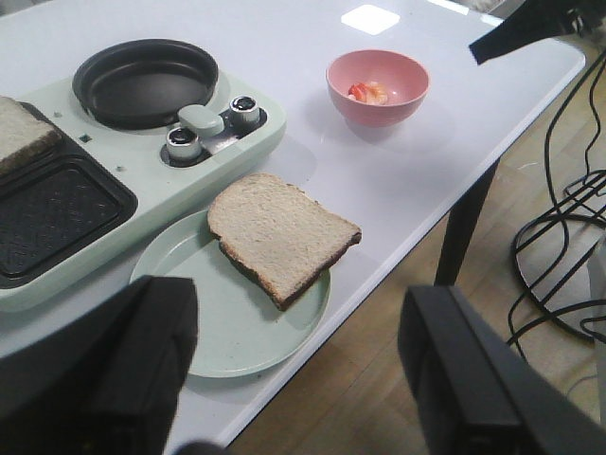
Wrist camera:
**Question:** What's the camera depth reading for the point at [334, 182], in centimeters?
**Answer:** 55.4 centimeters from the camera.

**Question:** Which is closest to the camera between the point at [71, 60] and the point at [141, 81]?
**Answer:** It's the point at [141, 81].

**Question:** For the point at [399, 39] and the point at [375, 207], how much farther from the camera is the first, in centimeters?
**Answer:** About 25.2 centimeters further away.

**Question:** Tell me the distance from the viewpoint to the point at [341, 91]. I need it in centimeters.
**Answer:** The depth is 63.8 centimeters.

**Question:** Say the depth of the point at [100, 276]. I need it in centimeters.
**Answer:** Approximately 45.5 centimeters.

